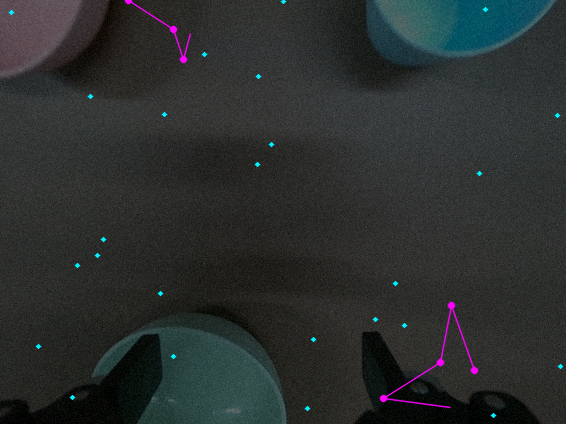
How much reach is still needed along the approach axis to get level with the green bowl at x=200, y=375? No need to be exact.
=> 10 centimetres
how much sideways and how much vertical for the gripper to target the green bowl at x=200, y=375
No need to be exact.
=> Left: 6 centimetres, down: 8 centimetres
